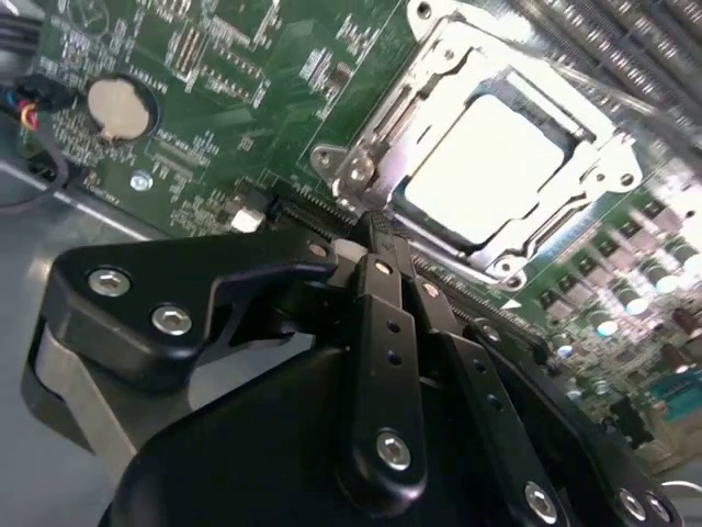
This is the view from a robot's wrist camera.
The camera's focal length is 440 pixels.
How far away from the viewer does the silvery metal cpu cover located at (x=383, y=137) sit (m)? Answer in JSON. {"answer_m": 0.145}
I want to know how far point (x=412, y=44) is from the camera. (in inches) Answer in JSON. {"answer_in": 5.3}
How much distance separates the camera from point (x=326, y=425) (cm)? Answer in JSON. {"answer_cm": 7.0}
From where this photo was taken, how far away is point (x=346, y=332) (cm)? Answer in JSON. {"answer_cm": 9.6}
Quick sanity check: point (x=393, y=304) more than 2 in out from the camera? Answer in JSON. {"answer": true}
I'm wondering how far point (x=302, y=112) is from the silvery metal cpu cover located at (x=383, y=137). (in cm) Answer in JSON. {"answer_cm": 2.9}
